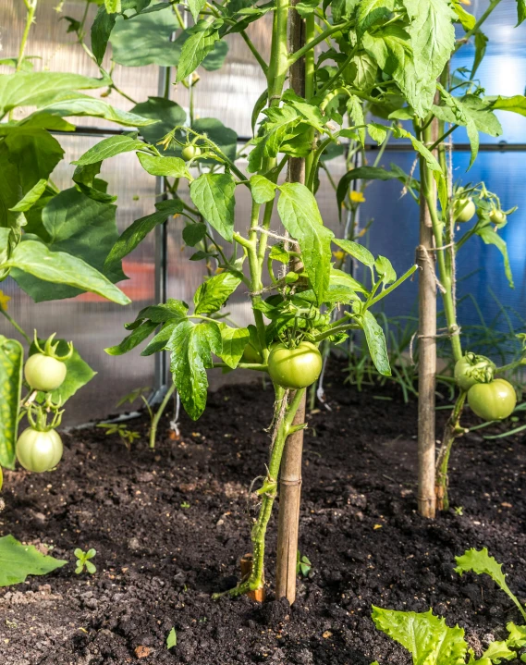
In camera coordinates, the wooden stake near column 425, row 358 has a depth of 166 cm.
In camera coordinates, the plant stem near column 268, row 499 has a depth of 136 cm.
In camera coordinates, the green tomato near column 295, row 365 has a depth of 121 cm.
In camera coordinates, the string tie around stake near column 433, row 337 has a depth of 165 cm.
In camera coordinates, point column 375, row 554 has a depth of 158 cm.
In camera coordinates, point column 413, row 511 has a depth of 172 cm.
